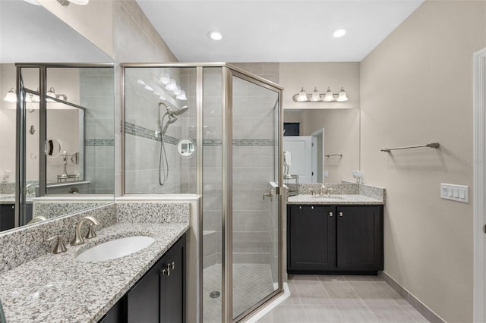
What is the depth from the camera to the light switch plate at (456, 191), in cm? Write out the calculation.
Edges: (440, 191), (468, 194)
Actual size across the line of sight ≈ 20.8 cm
Size in pixels = √((468 - 440)² + (194 - 191)²) = 28 px
Focal length ≈ 220 px
Distance = focal length × actual size / size in pixels = 220 × 20.8 / 28 = 163.4 cm
